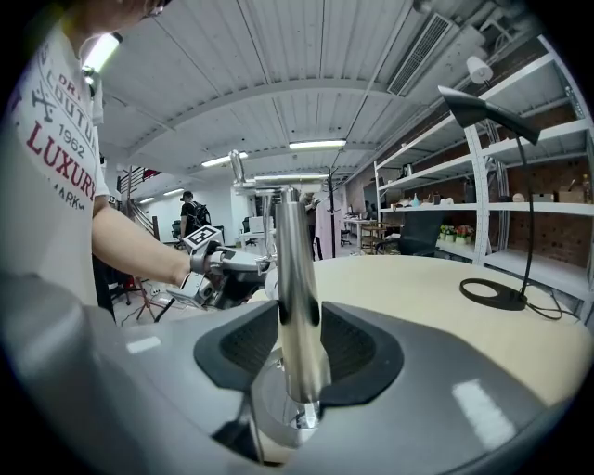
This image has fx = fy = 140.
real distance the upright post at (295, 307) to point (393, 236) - 2.44 m
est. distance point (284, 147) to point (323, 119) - 1.36 m
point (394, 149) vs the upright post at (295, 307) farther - point (394, 149)
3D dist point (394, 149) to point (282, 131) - 2.48 m
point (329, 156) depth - 3.90 m
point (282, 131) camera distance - 2.59 m
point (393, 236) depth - 2.01 m
